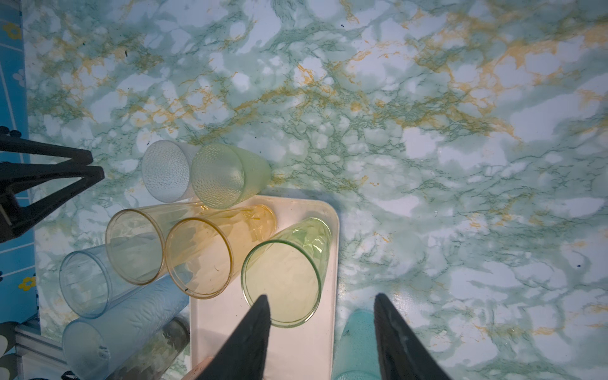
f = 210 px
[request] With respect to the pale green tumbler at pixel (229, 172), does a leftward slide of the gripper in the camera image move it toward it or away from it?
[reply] Toward it.
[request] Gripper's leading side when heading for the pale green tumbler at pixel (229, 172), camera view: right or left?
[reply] Left.
